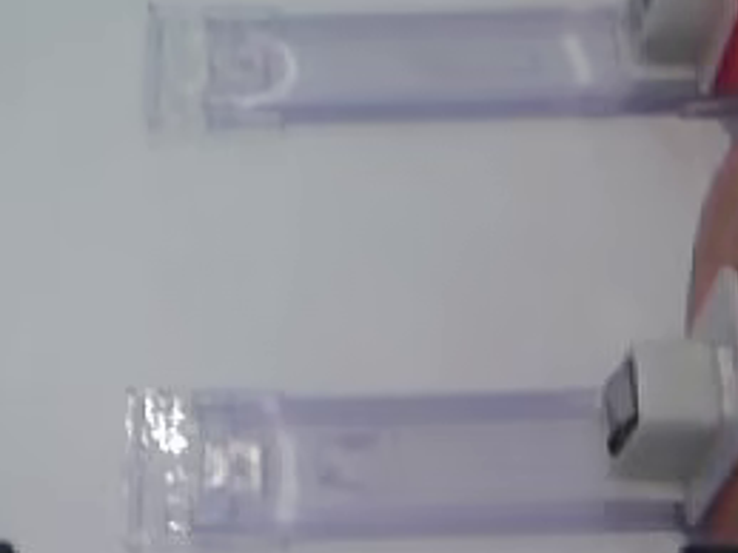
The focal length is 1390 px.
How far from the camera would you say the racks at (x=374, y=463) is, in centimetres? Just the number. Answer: 31.9
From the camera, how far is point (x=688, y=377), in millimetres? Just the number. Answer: 277
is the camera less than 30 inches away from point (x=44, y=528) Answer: Yes.
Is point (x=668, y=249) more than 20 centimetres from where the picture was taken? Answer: Yes.
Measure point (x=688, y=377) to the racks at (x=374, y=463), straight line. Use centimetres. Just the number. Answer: 7.8
